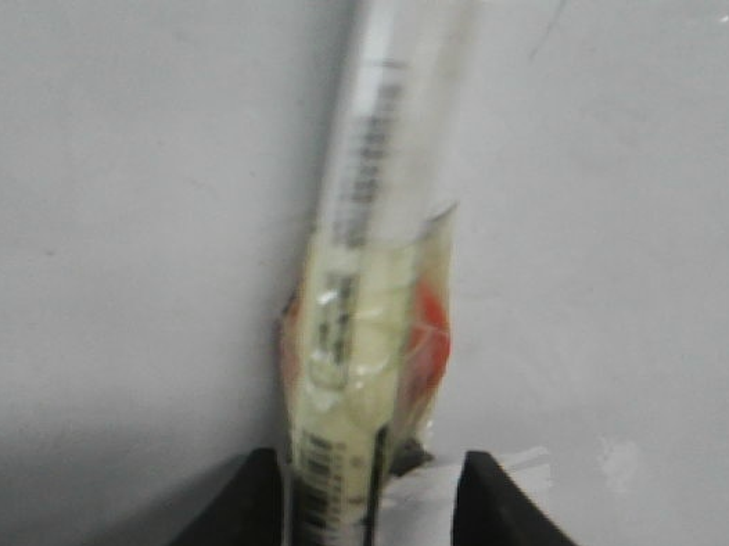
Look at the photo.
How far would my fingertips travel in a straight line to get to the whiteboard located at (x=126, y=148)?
2.7 inches
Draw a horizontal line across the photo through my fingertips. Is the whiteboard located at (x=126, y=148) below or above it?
above
